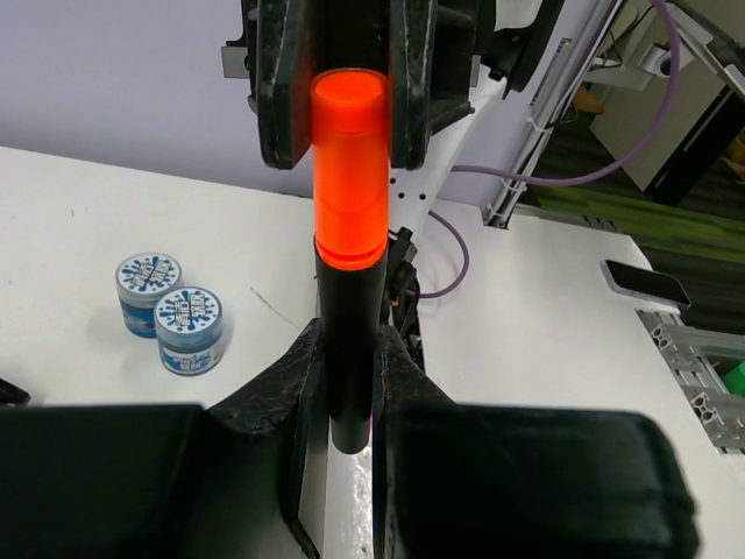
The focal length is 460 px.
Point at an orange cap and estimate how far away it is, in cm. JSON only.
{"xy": [347, 98], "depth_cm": 7.4}
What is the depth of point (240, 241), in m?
0.641
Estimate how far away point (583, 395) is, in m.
0.589
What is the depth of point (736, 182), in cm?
367.0
